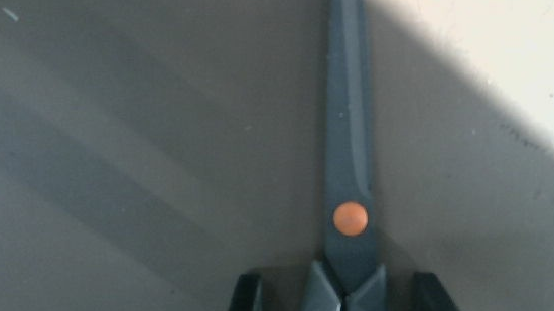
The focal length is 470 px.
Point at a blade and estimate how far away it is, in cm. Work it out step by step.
Pixel: (352, 257)
Edges: (326, 118), (370, 116)
Span in the image = √((370 - 326)² + (118 - 116)²) = 44 px
Physical span ≈ 1.3 cm
Depth = focal length × physical span / span in the image = 470 × 1.3 / 44 = 13.9 cm
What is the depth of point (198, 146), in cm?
14.6
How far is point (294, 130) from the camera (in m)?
0.14
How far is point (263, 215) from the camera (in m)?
0.15
